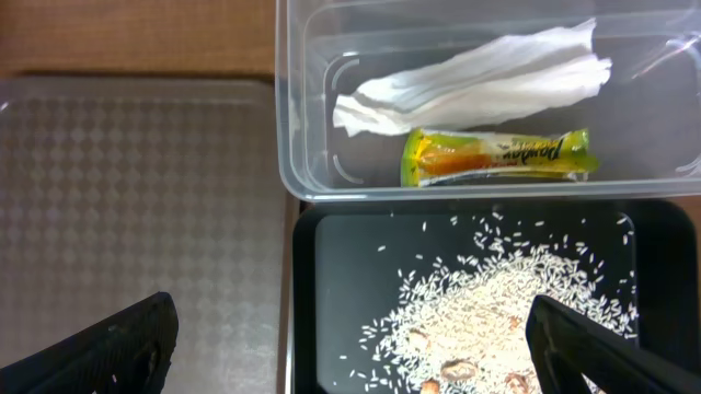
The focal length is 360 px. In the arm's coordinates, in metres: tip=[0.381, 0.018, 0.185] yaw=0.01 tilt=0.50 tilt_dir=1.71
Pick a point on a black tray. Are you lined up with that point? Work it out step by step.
Black tray: pixel (346, 280)
Going straight down, the gripper lands at: (365, 254)
Error right in the picture ≈ -0.015 m
Error up in the picture ≈ -0.021 m
Picture right, in the arm's axes = (cos(yaw), sin(yaw)) = (cos(0.01), sin(0.01)) = (1.000, 0.010)
Picture up, in the arm's axes = (-sin(yaw), cos(yaw)) = (-0.010, 1.000)
Move = error right × picture right + error up × picture up = -0.015 × (1.000, 0.010) + (-0.021) × (-0.010, 1.000) = (-0.015, -0.021) m
Goal = tip + move = (0.381, 0.018) + (-0.015, -0.021) = (0.366, -0.003) m
Distance to move = √((-0.015)² + (-0.021)²) = 0.026 m
Lined up (within 0.02 m)? 0.026 ≥ 0.02, so no
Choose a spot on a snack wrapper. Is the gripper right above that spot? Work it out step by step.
Snack wrapper: pixel (449, 157)
Going straight down, the gripper lands at: (365, 254)
Error right in the picture ≈ 0.063 m
Error up in the picture ≈ 0.075 m
Picture right, in the arm's axes = (cos(yaw), sin(yaw)) = (cos(0.01), sin(0.01)) = (1.000, 0.010)
Picture up, in the arm's axes = (-sin(yaw), cos(yaw)) = (-0.010, 1.000)
Move = error right × picture right + error up × picture up = 0.063 × (1.000, 0.010) + 0.075 × (-0.010, 1.000) = (0.062, 0.076) m
Goal = tip + move = (0.381, 0.018) + (0.062, 0.076) = (0.443, 0.094) m
Distance to move = √(0.062² + 0.076²) = 0.098 m
Lined up (within 0.02 m)? 0.098 ≥ 0.02, so no
